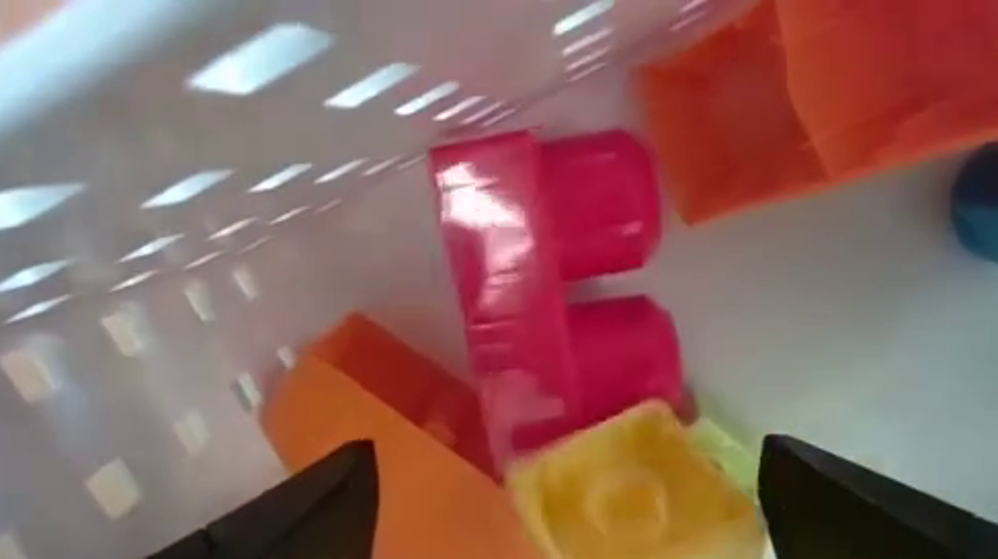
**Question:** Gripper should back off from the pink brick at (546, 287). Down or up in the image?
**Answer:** down

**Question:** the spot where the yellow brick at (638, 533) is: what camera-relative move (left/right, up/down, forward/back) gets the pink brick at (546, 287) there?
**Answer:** right 0.014 metres, then down 0.040 metres, then back 0.006 metres

